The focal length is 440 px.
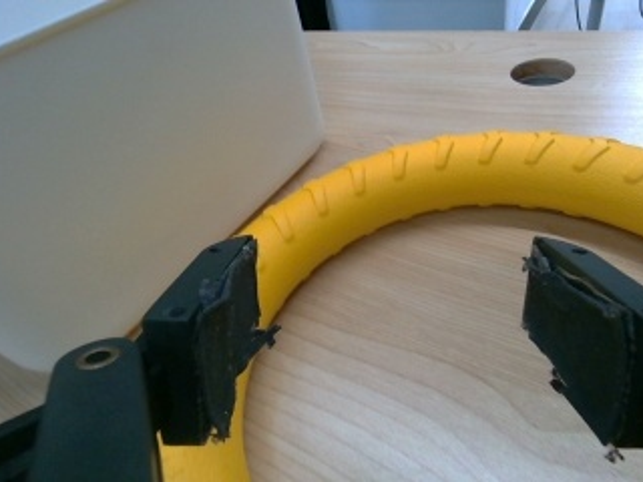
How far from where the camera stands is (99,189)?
0.20 m

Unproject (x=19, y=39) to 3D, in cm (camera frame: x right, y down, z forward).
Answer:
(-10.7, -7.2, 16.2)

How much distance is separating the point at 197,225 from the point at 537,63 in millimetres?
321

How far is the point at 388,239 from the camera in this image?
9.98 inches

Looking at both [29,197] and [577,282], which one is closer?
[577,282]

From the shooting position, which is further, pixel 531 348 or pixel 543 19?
pixel 543 19

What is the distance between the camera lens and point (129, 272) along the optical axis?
228mm

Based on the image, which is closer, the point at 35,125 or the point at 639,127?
the point at 35,125

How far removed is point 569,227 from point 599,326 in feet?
0.58

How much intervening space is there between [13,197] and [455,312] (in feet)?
0.64

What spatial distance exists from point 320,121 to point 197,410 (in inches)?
10.54

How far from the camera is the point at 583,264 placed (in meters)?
0.08

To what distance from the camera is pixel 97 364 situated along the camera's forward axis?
0.07 metres

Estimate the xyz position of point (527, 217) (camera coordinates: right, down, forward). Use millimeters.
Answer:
(116, -13, 238)

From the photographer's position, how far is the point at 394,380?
0.19m

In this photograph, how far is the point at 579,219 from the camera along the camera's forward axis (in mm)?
227

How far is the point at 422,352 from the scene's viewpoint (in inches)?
7.75

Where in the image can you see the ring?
(493, 169)
